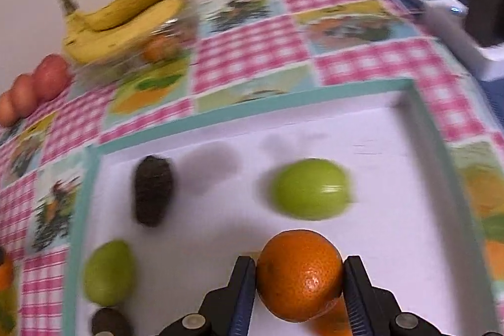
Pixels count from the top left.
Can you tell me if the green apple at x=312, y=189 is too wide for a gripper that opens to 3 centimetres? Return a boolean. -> True
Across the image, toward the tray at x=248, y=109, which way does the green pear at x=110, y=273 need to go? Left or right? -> Right
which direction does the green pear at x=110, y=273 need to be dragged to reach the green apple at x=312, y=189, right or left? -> Right
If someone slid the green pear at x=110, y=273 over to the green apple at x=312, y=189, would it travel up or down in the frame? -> Up
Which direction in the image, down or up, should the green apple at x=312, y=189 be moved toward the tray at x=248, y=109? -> Up
